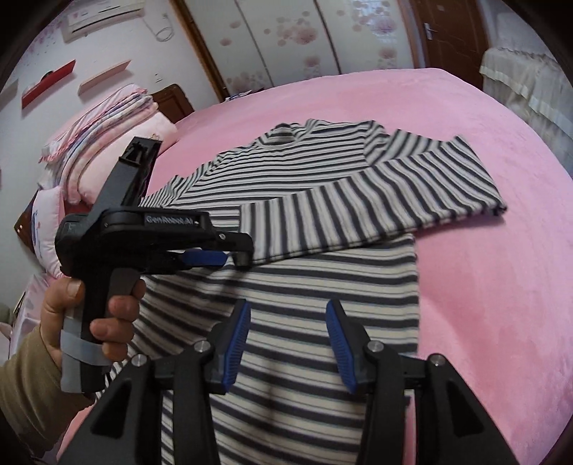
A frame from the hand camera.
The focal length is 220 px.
I'd like the distance from the camera to the surface at <340, 351>. I need it in centimetres. Just the number. -> 8.6
hey which is further back, the surface at <145, 173> or the surface at <266, 155> -> surface at <266, 155>
The surface at <337, 192> vs the surface at <395, 237>: is the first one nearer the camera? -> No
what is distance of the surface at <278, 375> to the camera
I need it in centimetres. Just the number. -> 14.7
Depth of the surface at <470, 249> from the viewer in centimetres? Just the number. -> 15.2
